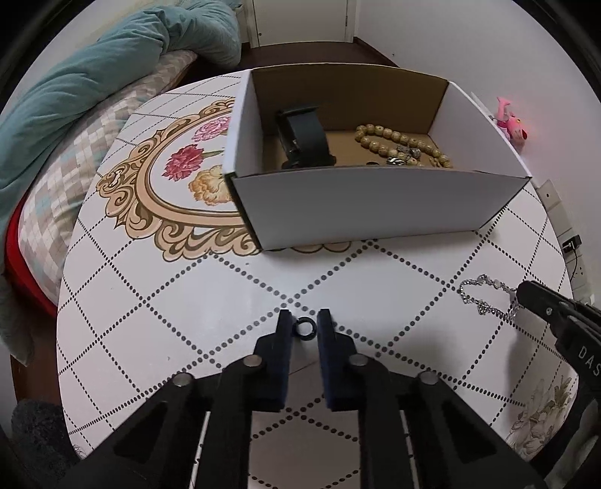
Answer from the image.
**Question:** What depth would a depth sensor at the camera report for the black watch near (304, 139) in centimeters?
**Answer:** Approximately 12.5 centimeters

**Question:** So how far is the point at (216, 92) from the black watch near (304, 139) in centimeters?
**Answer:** Approximately 22.4 centimeters

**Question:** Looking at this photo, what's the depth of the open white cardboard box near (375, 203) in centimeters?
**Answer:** Approximately 10.8 centimeters

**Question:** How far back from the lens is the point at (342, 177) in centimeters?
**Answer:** Approximately 8.9 centimeters

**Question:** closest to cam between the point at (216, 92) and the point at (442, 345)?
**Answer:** The point at (442, 345)

